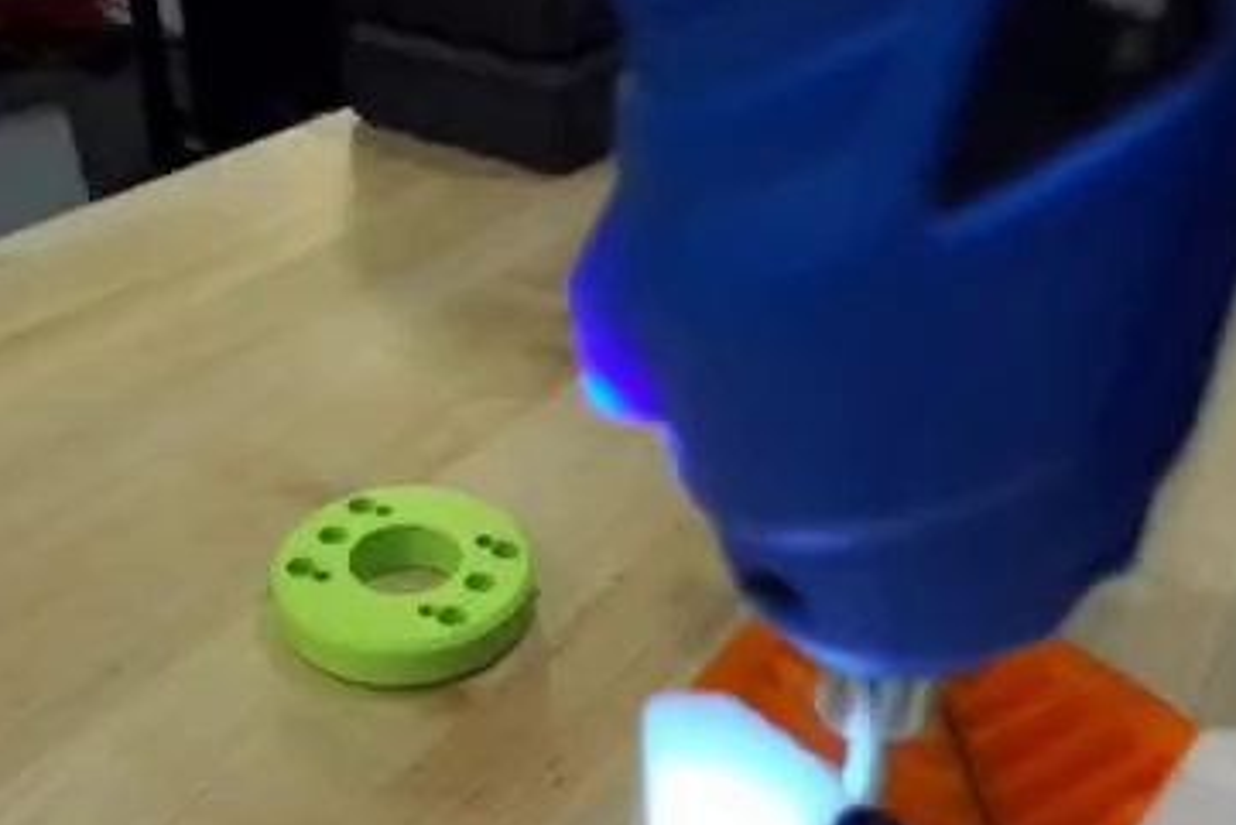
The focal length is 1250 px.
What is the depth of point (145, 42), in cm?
253.6
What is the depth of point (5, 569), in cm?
44.0
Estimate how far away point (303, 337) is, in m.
0.58
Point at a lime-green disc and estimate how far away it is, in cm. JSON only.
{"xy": [402, 573], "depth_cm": 44.4}
